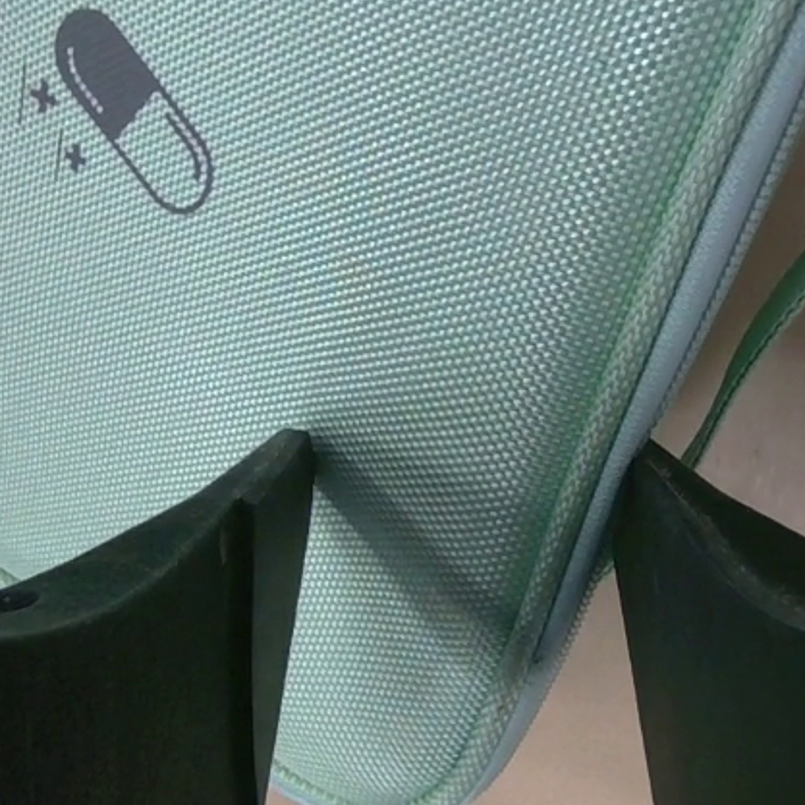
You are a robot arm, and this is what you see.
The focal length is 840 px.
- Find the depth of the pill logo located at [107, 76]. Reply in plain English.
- The depth is 14.5 cm.
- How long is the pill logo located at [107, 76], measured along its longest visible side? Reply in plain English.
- Probably 4.1 cm.
